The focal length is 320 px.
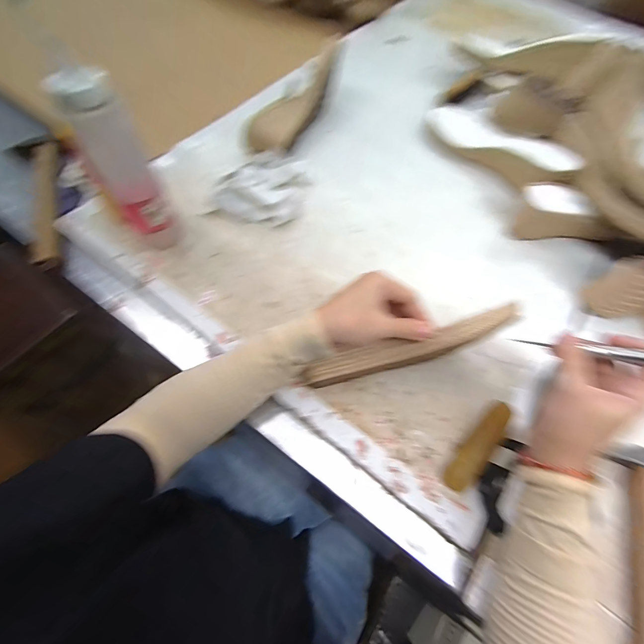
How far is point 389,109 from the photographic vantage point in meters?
0.618

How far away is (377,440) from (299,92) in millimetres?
533

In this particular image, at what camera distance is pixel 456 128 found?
0.542 m

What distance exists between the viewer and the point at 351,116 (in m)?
0.590

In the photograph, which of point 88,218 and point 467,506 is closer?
point 467,506

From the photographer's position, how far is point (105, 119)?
0.974ft

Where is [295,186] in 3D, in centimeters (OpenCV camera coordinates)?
(-4.0, -20.5, 48.6)

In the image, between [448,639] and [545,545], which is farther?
[448,639]

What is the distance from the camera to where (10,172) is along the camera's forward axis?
51.4 centimetres

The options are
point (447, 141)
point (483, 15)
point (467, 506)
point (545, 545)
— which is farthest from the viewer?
point (483, 15)

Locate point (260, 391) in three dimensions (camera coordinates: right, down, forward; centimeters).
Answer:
(-5.9, 6.6, 30.8)

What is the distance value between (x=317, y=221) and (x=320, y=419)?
0.908 ft

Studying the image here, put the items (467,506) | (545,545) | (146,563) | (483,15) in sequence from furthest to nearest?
(483,15), (467,506), (545,545), (146,563)

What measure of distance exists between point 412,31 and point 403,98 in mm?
255

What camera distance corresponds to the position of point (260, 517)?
41.1 centimetres

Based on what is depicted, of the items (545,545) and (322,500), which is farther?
(322,500)

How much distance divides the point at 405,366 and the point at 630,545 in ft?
0.869

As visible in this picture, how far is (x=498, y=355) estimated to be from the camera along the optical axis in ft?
1.310

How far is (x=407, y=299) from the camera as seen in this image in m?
0.315

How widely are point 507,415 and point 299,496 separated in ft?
0.892

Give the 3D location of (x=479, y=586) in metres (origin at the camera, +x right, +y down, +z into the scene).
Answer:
(0.144, 0.242, 0.294)

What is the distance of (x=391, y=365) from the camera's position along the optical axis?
1.253 feet

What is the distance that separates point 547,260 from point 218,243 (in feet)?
1.554
